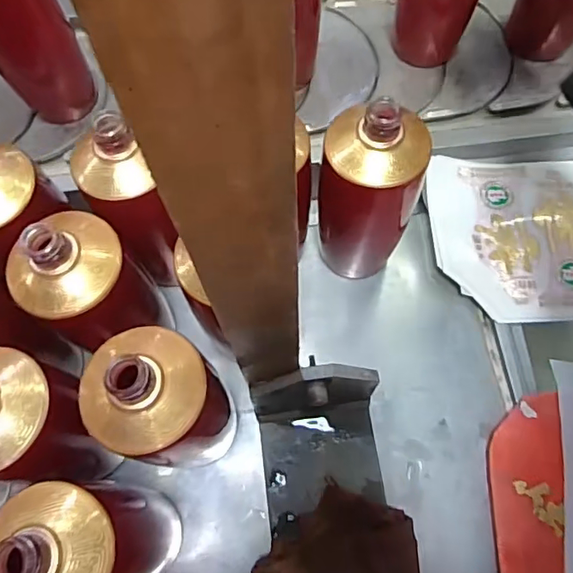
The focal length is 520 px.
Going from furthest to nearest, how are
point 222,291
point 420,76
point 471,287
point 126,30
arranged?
point 420,76 → point 471,287 → point 222,291 → point 126,30

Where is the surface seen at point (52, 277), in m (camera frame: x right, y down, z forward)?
(-0.154, -0.006, 0.341)

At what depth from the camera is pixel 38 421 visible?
0.315 metres

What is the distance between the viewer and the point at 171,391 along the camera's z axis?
307mm

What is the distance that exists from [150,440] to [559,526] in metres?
0.345

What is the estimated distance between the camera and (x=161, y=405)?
30.5 centimetres

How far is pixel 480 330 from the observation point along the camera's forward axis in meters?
0.501

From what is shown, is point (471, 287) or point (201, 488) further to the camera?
point (471, 287)

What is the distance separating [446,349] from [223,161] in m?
0.419

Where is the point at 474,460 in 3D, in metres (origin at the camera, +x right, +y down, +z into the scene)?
(0.166, 0.154, 0.458)

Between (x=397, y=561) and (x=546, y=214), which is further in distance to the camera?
(x=546, y=214)

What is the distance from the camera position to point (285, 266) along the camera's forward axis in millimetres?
209

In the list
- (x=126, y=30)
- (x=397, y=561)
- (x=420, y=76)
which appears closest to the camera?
(x=126, y=30)

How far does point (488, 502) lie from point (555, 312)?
0.189m

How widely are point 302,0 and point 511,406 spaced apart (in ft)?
1.372

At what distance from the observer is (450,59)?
57.7cm

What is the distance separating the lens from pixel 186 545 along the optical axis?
0.438m

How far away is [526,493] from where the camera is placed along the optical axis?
1.434 ft

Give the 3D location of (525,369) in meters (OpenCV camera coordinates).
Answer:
(0.224, 0.078, 0.488)

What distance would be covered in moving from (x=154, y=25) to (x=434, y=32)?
528 millimetres

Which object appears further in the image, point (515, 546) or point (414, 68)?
point (414, 68)

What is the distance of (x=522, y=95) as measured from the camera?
0.553 metres

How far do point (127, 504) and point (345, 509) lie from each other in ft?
0.602
